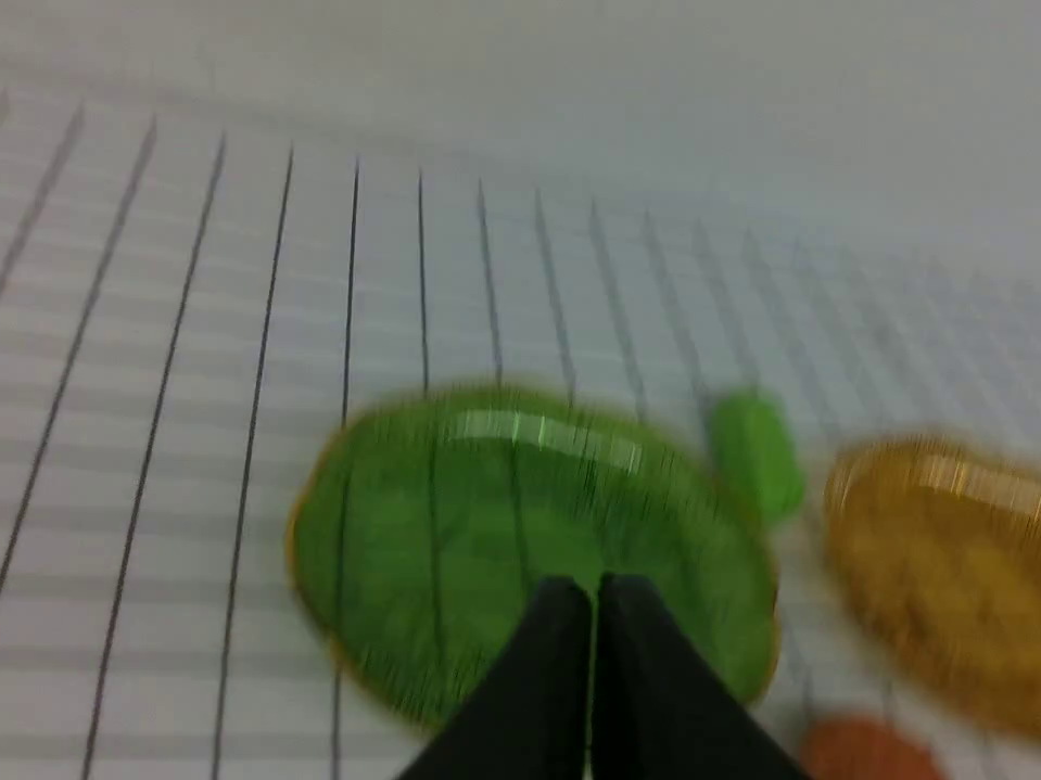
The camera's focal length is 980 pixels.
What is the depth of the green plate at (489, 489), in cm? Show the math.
True span ≈ 24.5 cm
Opposite edges: (292, 571), (761, 531)
Span in the image = √((761 - 292)² + (571 - 531)²) = 471 px
Depth = focal length × true span / span in the image = 980 × 24.5 / 471 = 51.0 cm
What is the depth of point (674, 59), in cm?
75.1
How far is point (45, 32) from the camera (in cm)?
67.7
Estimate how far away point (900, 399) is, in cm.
74.1
